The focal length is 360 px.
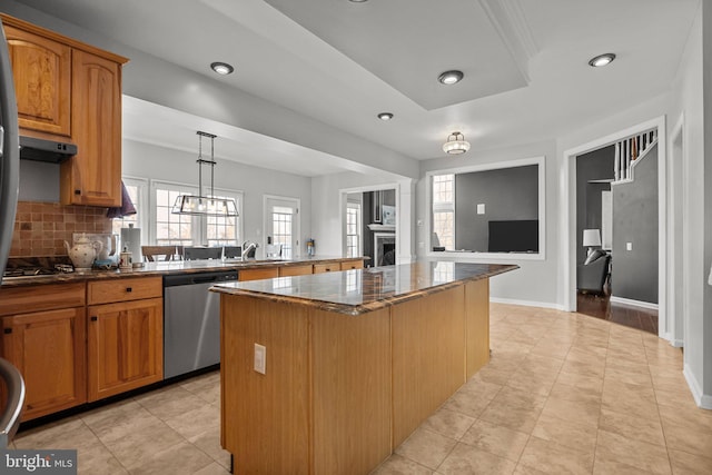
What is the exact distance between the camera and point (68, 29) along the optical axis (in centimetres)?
242

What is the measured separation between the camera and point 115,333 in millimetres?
2377

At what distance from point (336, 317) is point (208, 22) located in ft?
7.26

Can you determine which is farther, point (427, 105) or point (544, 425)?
point (427, 105)

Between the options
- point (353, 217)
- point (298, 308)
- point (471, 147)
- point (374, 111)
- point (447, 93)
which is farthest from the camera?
point (353, 217)

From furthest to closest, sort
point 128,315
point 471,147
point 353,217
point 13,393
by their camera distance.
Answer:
1. point 353,217
2. point 471,147
3. point 128,315
4. point 13,393

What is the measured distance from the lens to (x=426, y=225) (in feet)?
21.5

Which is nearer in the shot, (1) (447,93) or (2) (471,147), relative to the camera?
(1) (447,93)

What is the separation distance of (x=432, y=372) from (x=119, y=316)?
2075 mm

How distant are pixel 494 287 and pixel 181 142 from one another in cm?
546

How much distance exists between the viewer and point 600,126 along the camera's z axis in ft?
14.9

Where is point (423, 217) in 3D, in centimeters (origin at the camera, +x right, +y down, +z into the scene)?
(124, -37, 661)

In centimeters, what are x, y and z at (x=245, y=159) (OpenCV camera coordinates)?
(-200, -141, 650)

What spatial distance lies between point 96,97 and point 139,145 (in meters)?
3.28

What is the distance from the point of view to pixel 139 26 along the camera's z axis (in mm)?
2439

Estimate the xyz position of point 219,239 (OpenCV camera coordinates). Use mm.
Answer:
(-2419, 39, 6379)

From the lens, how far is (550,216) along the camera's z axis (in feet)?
17.6

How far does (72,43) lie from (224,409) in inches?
96.2

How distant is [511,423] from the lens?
2.13m

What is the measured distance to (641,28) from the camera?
2.61 meters

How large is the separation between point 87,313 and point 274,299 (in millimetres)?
1607

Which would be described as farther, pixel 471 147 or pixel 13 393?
pixel 471 147

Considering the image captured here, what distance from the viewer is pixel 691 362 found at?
8.64 feet
